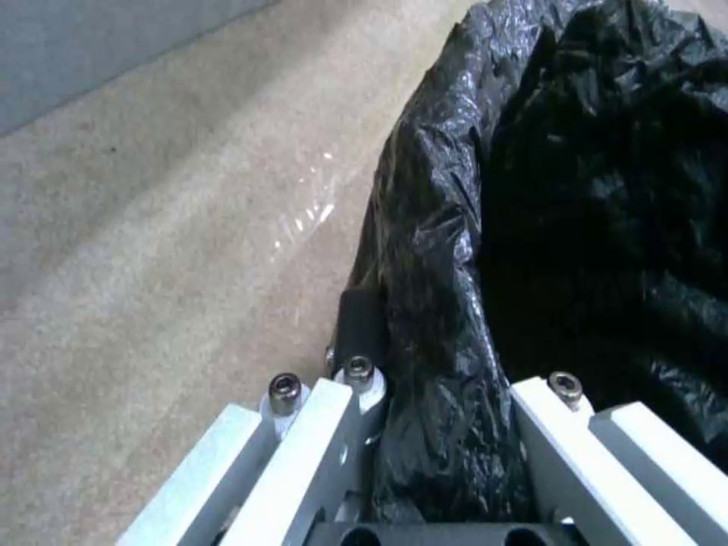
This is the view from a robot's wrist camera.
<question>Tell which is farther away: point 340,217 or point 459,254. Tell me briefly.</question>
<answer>Point 340,217 lies farther out.</answer>
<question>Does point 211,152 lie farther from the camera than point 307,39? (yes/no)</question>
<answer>no</answer>
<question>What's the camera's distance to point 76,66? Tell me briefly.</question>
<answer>Around 32.6 cm.</answer>
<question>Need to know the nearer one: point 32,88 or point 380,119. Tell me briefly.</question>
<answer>Point 32,88 is in front.</answer>
